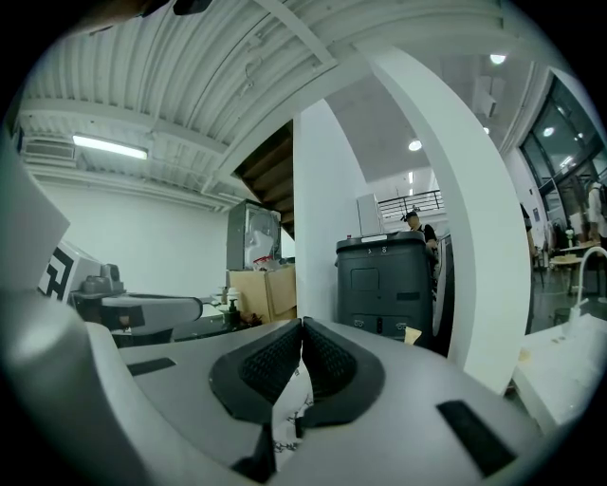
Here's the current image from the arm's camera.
Find the distance between the spot at pixel 335,220 and the camera. Round it.
Answer: 1.3 meters
what depth is the spot at pixel 289,182 at
Round it.
Answer: 2.0 meters
distance camera the spot at pixel 323,121
Round it.
Answer: 1.6 meters
